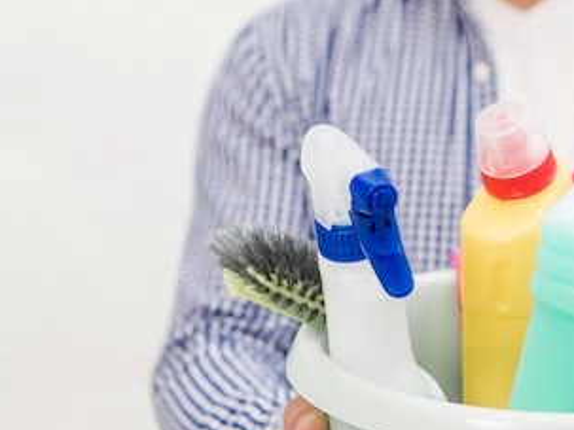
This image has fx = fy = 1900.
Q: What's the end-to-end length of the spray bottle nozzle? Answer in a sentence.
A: The longest visible dimension of the spray bottle nozzle is 8 centimeters.
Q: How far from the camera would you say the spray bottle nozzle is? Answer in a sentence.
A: The spray bottle nozzle is at a depth of 117 centimeters.
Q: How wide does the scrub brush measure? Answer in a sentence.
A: A gripper closing on the scrub brush needs an opening of about 5 centimeters.
